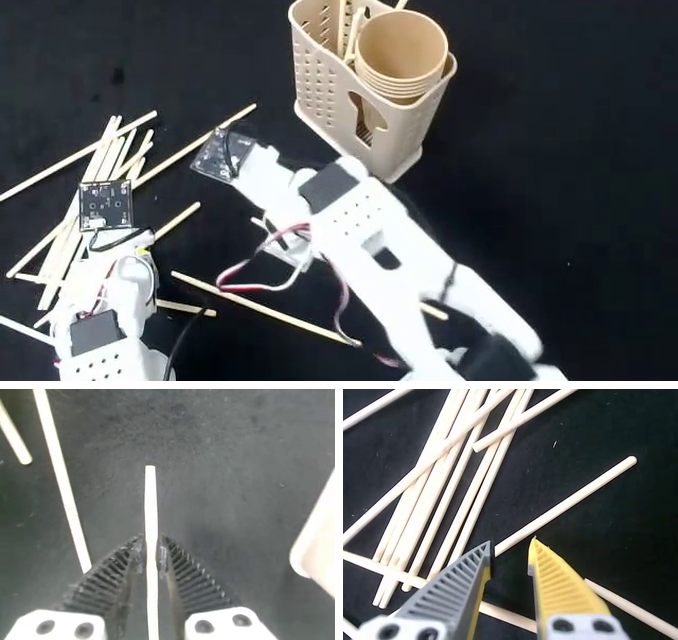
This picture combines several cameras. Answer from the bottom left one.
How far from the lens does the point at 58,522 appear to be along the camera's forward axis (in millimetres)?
176

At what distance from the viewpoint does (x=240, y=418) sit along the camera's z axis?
16.7 cm

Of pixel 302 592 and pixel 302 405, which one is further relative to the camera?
pixel 302 592

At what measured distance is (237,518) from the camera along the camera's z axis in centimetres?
18.6

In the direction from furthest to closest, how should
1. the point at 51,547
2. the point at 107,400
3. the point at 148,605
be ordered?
1. the point at 148,605
2. the point at 51,547
3. the point at 107,400

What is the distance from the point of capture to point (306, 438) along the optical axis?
17.4 cm

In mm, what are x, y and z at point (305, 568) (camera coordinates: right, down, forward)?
(117, 48, 198)

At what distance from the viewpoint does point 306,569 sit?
19.8cm

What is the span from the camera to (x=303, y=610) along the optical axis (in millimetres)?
219

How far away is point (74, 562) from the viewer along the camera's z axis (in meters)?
0.185

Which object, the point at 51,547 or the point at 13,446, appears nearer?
the point at 13,446

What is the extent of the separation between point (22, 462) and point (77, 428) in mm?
44

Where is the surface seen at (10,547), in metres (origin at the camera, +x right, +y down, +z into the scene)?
(-0.115, 0.027, 0.178)

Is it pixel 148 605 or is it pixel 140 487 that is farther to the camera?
pixel 148 605

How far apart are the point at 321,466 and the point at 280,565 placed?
0.086m

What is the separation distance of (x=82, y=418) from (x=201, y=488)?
9.5 cm

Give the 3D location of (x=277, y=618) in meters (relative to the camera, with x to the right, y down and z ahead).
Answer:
(0.105, 0.101, 0.223)

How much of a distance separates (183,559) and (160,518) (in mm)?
76

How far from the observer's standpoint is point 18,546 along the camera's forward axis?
178 mm

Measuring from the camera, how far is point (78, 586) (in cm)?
9.0

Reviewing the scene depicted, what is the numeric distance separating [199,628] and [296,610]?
0.192 metres

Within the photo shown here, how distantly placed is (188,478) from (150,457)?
3.1cm

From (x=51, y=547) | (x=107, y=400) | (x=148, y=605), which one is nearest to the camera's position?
(x=107, y=400)
